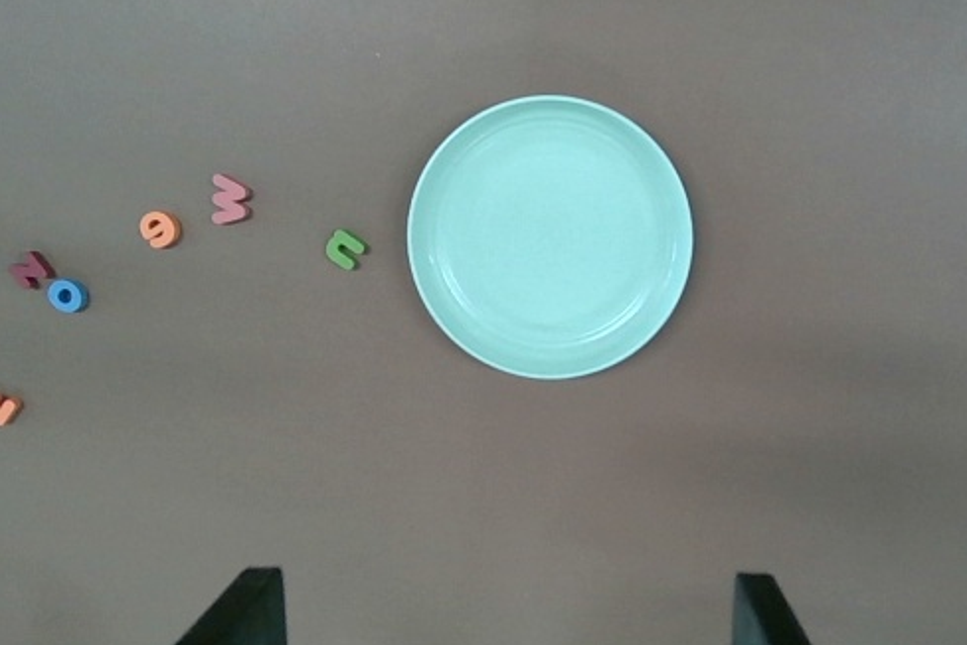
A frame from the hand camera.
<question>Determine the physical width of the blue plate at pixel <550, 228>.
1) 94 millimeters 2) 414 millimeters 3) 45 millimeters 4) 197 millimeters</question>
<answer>4</answer>
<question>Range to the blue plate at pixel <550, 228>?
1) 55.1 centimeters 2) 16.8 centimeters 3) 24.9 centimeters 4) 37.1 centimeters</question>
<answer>1</answer>
